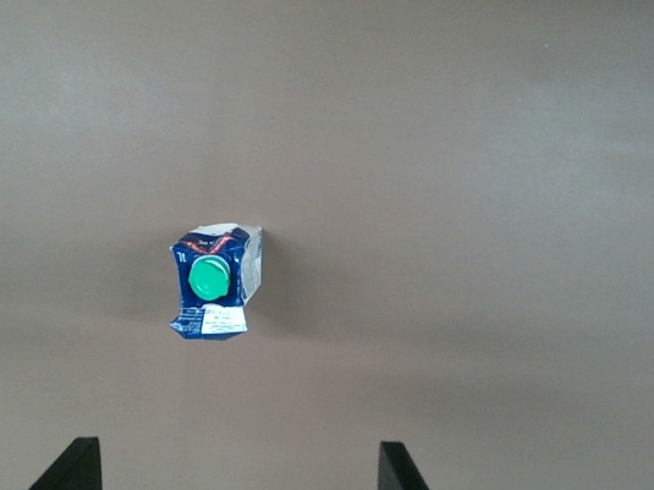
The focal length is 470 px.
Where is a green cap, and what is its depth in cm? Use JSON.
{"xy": [208, 275], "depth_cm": 36.6}
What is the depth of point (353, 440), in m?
0.607
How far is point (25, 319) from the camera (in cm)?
58.6
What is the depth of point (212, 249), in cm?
38.6
